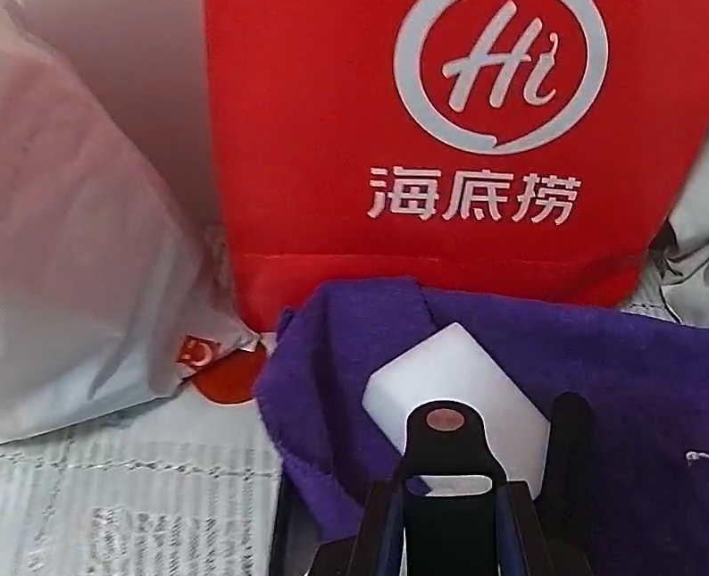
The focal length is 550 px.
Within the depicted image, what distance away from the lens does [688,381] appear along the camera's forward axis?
267 mm

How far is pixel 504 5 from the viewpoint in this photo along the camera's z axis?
0.591ft

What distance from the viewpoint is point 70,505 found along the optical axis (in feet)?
0.71

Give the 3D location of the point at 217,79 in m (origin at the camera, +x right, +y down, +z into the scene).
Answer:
(-0.056, -0.082, 0.201)

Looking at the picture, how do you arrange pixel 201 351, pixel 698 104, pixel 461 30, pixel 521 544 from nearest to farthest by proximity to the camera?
pixel 521 544, pixel 461 30, pixel 698 104, pixel 201 351

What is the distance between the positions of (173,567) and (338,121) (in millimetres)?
195

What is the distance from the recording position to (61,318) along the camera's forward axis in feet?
0.63

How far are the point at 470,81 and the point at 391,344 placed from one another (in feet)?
0.41

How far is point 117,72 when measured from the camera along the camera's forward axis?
0.932 feet

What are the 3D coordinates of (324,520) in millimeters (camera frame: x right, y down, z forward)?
(-13, 87, 194)

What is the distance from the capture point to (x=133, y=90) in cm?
29.2

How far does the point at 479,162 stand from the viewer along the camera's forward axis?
0.23 meters

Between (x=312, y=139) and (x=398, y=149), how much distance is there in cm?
3.6

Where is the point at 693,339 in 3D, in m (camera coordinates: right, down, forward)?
(0.189, 0.025, 0.264)

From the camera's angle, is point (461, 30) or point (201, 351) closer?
point (461, 30)

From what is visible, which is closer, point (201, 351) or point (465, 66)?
point (465, 66)

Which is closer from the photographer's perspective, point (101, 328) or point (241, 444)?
point (101, 328)

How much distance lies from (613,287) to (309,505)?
0.686 ft

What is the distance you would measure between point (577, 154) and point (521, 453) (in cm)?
13.3

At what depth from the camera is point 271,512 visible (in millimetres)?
223

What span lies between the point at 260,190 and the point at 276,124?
34 mm

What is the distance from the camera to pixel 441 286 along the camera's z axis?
0.28 meters

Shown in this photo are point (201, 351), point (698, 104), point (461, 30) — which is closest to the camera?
point (461, 30)
